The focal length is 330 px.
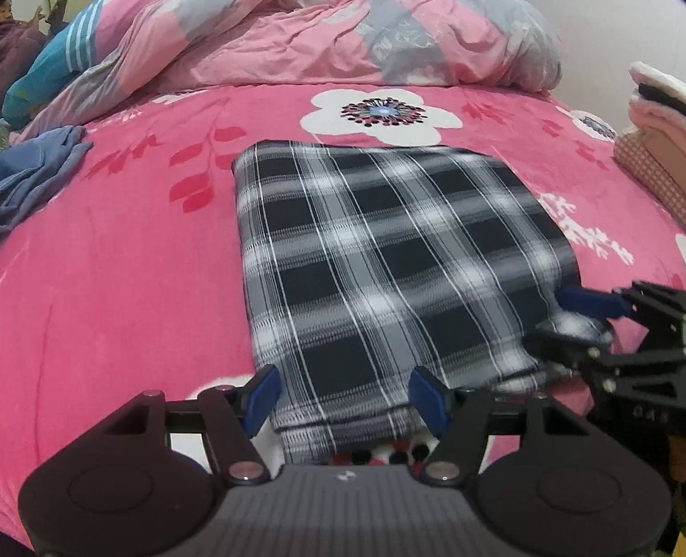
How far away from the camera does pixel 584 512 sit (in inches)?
1.39

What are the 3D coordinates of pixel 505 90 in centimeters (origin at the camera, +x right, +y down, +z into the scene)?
(39.0, -46.2, 64.5)

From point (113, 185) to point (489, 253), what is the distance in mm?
418

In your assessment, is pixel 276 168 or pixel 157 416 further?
pixel 276 168

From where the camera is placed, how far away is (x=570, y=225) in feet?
0.921

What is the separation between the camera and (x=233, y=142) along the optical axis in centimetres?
39.3

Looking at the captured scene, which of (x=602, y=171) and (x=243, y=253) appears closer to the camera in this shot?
(x=243, y=253)

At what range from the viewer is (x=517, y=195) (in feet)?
0.797

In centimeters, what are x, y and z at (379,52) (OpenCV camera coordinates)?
(6.9, -44.1, 53.7)

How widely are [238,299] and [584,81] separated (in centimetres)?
173.9

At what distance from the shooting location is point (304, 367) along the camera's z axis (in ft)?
0.513

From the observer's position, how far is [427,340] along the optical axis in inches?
6.47

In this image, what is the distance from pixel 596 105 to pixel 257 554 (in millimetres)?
1770

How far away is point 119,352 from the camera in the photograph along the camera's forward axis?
0.183m

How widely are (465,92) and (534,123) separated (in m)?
0.157

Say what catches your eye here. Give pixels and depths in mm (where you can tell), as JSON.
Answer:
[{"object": "pink flowered bedspread", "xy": [119, 281], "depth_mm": 225}, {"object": "crumpled blue garment", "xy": [35, 169]}]

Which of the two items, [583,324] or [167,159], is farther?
[167,159]

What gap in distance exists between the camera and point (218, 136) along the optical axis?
409 millimetres
